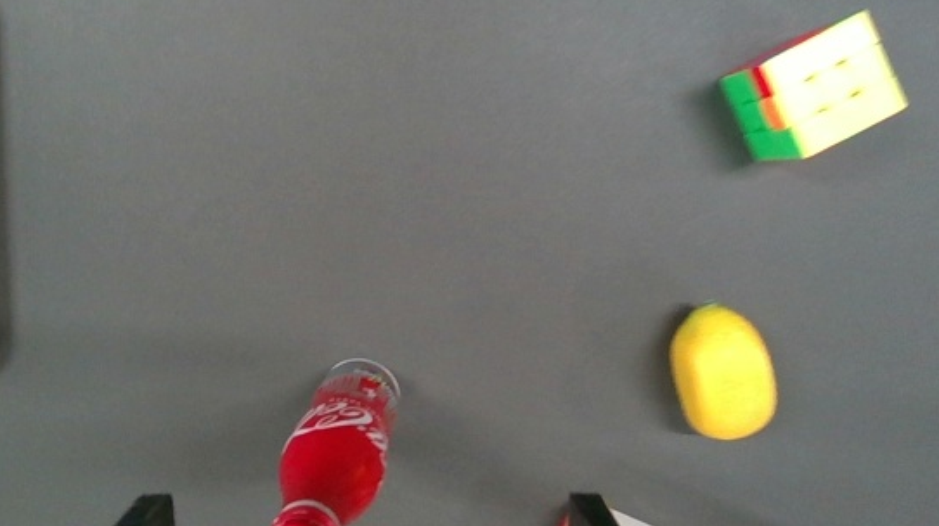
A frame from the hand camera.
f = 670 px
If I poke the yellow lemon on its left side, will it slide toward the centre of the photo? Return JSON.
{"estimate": "no"}
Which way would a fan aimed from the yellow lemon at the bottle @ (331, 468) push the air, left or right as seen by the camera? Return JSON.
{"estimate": "left"}
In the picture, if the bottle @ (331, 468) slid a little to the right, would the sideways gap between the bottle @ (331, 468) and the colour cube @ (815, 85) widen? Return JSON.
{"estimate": "no"}
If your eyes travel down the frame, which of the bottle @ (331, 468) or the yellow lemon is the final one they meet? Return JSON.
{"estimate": "the bottle"}
